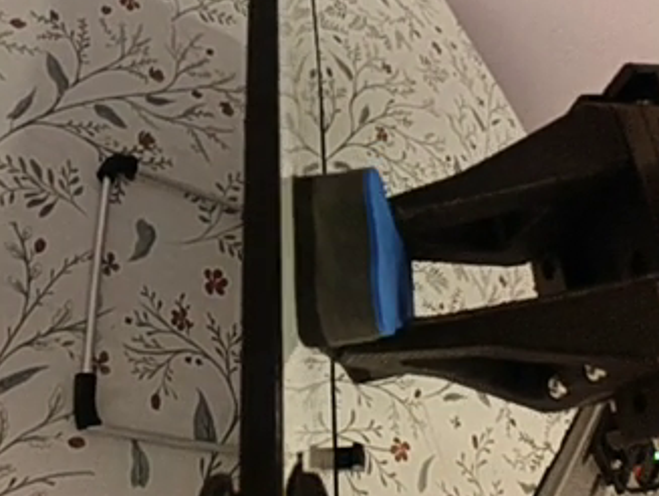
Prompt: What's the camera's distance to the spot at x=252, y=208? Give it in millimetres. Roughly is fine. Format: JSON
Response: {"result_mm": 106}

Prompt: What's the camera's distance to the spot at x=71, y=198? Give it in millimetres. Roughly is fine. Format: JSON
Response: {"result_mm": 343}

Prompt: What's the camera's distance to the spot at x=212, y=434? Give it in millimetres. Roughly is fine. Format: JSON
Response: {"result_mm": 350}

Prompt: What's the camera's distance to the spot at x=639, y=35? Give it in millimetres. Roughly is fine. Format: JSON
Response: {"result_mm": 737}

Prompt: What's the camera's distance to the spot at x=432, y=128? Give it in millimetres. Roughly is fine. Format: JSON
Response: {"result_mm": 643}

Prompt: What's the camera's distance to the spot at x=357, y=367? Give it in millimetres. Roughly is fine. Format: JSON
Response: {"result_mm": 175}

